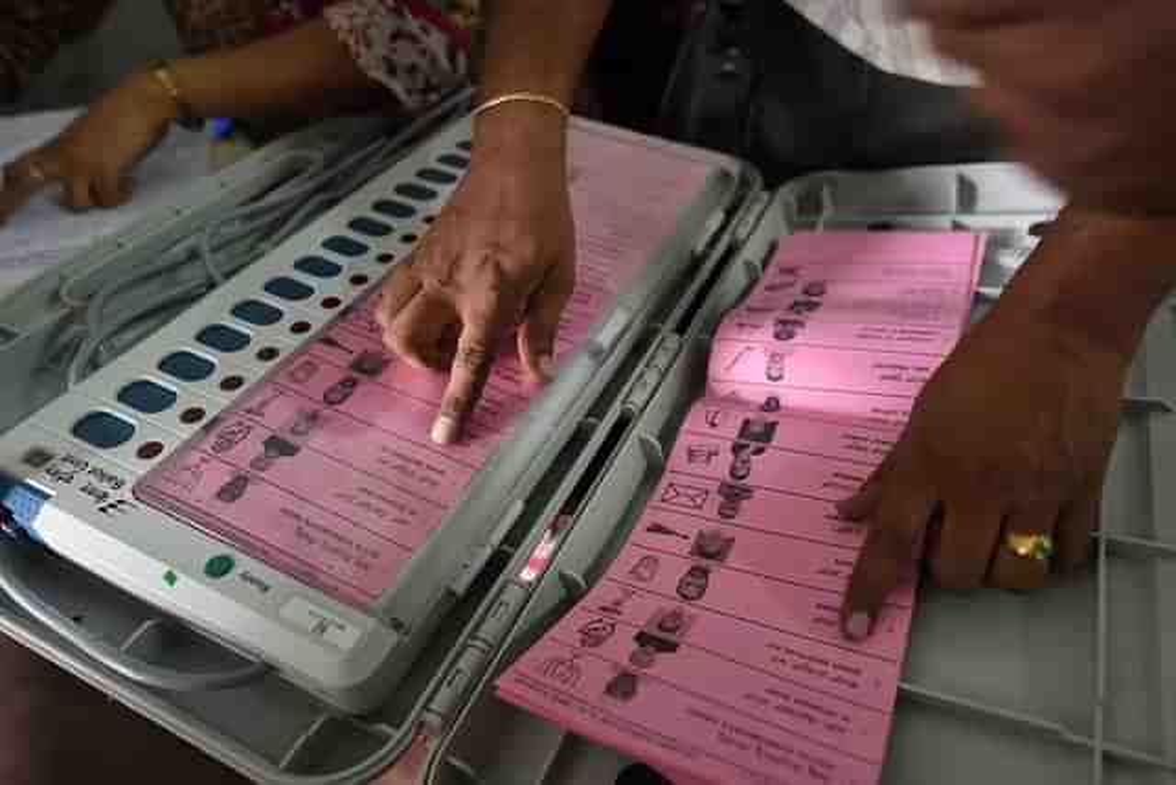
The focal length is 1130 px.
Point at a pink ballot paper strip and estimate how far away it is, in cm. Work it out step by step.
Pixel: (373, 409)
Edge pixels: (230, 541), (710, 166)
Size in the image = √((710 − 230)² + (541 − 166)²) = 609 px
Actual size ≈ 33.2 cm
Distance = focal length × actual size ÷ size in the image = 1130 × 33.2 ÷ 609 = 61.6 cm
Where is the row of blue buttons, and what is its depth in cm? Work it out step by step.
Pixel: (256, 311)
Edge pixels: (83, 440), (465, 149)
Size in the image = √((465 − 83)² + (440 − 149)²) = 480 px
Actual size ≈ 28.1 cm
Distance = focal length × actual size ÷ size in the image = 1130 × 28.1 ÷ 480 = 66.2 cm
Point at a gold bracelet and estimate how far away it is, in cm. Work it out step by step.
Pixel: (520, 100)
Edge pixels: (474, 107), (570, 111)
Size in the image = √((570 − 474)² + (111 − 107)²) = 96 px
Actual size ≈ 6.2 cm
Distance = focal length × actual size ÷ size in the image = 1130 × 6.2 ÷ 96 = 73.0 cm
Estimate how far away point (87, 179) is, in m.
0.823
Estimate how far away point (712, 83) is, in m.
0.900
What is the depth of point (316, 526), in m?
0.579
